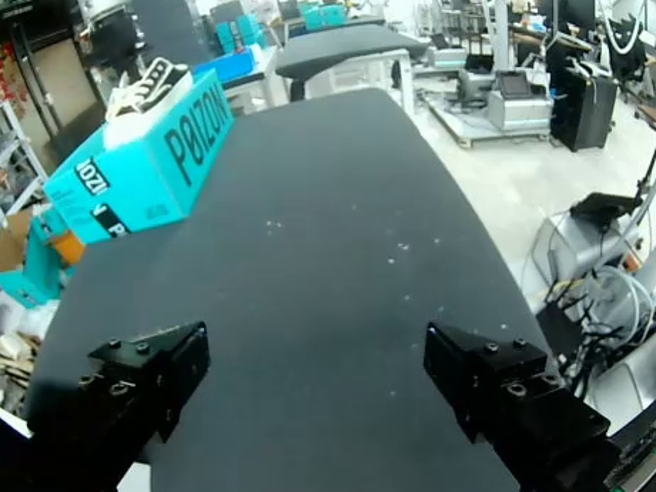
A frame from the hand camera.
[INFO] camera-to-point at (347,206) distance: 15.6 in.
[INFO] the point at (321,100) distance from the point at (347,206): 17.2 in.
[INFO] closest between the point at (273,89) and the point at (372,214): The point at (372,214).
[INFO] estimated depth of the point at (200,181): 19.9 in.
[INFO] farther of the point at (321,100) and the point at (207,121): The point at (321,100).
